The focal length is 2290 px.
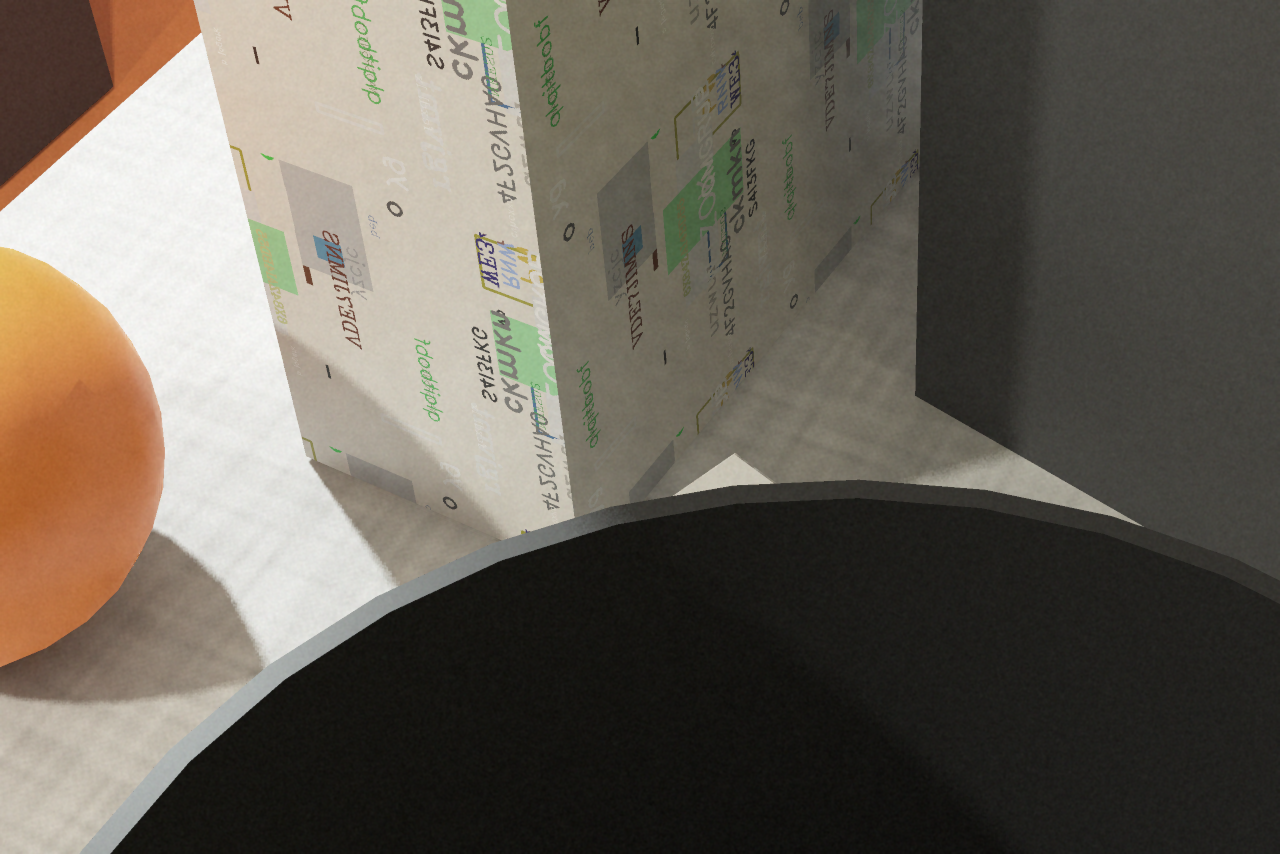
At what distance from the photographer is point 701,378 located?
404 millimetres

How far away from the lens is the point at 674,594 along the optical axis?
0.909 feet

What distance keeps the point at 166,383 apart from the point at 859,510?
0.657ft

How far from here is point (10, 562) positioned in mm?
347

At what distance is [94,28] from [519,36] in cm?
156.7

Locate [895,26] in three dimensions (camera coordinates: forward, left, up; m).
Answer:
(0.426, -0.048, 0.075)

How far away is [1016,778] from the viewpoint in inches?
11.65

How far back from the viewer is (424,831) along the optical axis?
286 millimetres

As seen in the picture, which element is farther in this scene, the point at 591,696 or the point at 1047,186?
the point at 1047,186

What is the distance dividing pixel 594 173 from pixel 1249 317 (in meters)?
0.101

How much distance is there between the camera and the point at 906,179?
457 mm

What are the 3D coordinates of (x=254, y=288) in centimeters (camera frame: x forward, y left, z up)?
(45.0, 7.6, 2.7)

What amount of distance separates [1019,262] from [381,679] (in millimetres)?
153

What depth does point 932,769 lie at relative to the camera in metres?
0.299

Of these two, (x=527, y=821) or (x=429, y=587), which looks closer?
(x=429, y=587)

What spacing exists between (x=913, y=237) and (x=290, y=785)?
0.723 ft

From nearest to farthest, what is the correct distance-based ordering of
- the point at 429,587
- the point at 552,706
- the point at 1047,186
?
the point at 429,587 < the point at 552,706 < the point at 1047,186

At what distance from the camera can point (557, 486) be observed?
1.232 ft

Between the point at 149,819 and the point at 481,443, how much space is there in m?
0.144

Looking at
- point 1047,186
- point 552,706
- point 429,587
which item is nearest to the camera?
point 429,587

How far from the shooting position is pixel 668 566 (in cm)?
27.4

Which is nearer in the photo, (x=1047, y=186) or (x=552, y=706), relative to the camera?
(x=552, y=706)

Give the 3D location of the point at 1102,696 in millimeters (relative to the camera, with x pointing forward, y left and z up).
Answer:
(279, -56, -33)
